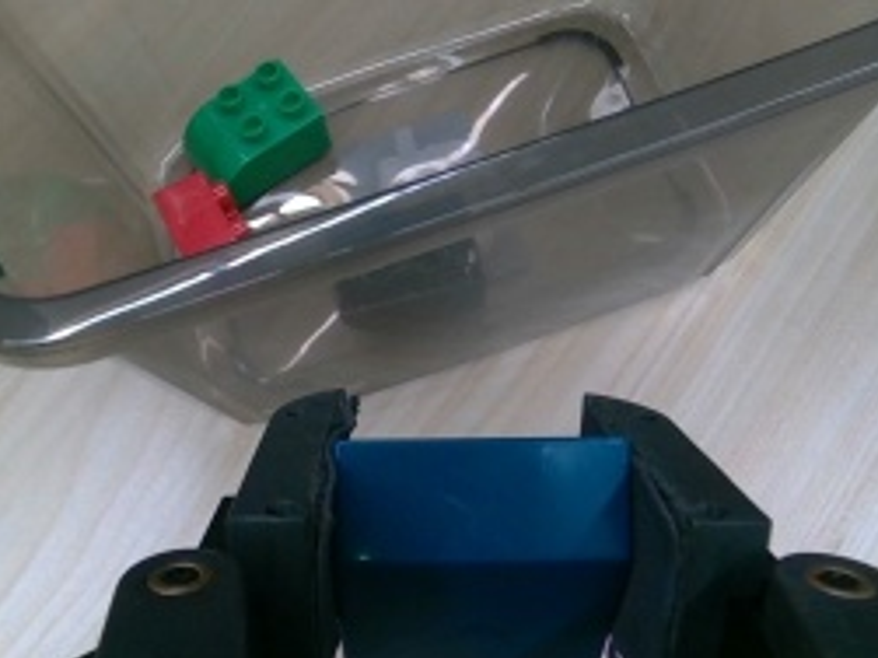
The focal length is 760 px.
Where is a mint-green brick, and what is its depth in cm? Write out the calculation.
Pixel: (257, 131)
Edges: (224, 87), (284, 177)
Size in pixels = √((284 − 224)² + (177 − 87)²) = 108 px
Real size ≈ 3.7 cm
Distance = focal length × real size / size in pixels = 760 × 3.7 / 108 = 26.0 cm
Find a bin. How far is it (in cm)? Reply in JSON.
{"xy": [575, 138], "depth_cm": 13.5}
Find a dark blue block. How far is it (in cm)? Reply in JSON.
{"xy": [480, 523], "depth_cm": 8.8}
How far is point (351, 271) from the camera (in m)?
0.14
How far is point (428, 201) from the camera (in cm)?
13.5
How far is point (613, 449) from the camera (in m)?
0.09
